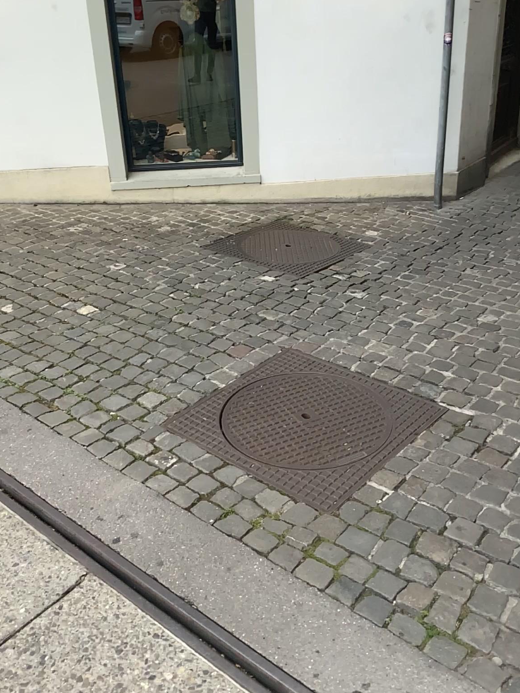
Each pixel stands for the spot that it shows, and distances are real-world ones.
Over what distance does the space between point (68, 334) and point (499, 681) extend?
2.43 m

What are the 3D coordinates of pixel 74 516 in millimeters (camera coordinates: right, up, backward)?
(-583, -533, -2274)

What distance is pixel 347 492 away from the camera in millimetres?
2380

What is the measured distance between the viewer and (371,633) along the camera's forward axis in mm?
1859

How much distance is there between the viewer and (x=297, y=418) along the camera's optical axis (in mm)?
2780

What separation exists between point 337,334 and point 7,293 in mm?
1833

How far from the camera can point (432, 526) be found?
7.26 ft

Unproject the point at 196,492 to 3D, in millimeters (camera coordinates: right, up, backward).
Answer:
(-211, -482, -2385)

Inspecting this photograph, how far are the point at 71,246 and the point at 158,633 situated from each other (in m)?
3.14

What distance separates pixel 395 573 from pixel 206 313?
1.91 metres

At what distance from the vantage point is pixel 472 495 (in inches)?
91.6

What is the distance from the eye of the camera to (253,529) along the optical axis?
87.7 inches

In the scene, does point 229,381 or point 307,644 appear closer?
point 307,644

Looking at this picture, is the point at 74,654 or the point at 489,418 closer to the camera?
the point at 74,654

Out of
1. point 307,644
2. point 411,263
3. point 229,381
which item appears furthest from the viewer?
point 411,263

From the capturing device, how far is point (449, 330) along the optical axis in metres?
3.47

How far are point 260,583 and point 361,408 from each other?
3.28ft

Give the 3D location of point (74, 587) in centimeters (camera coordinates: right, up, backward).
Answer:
(-52, -67, -204)

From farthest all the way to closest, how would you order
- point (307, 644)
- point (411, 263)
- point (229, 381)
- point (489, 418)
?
point (411, 263) > point (229, 381) > point (489, 418) > point (307, 644)

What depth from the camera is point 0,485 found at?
7.94 feet

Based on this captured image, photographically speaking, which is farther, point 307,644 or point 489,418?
point 489,418

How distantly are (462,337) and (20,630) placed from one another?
2.32 metres

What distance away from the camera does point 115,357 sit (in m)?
3.23
